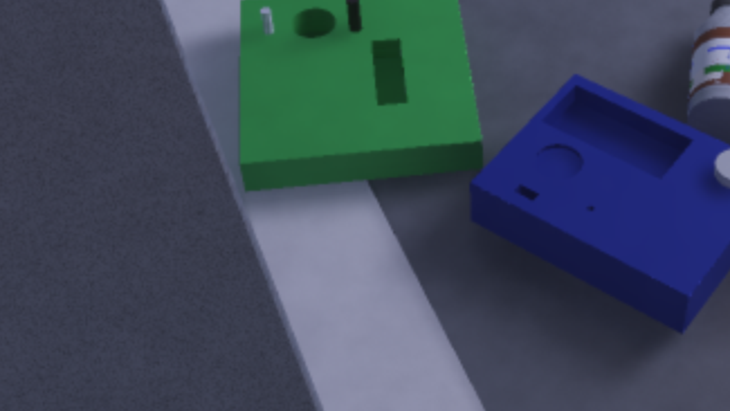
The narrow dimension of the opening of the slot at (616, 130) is 0.049 metres.
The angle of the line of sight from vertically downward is 42 degrees.
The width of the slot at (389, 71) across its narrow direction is 0.024 metres.
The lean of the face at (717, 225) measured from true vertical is 90 degrees.
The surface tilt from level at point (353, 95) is 0 degrees.
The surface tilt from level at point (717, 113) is 90 degrees.
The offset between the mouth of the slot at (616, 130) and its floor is 0.018 metres.
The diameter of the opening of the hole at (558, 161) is 0.036 metres.
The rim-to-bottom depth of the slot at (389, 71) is 0.020 metres.
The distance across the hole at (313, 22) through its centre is 0.038 metres.
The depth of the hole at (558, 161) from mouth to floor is 0.004 metres.
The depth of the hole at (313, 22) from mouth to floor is 0.026 metres.
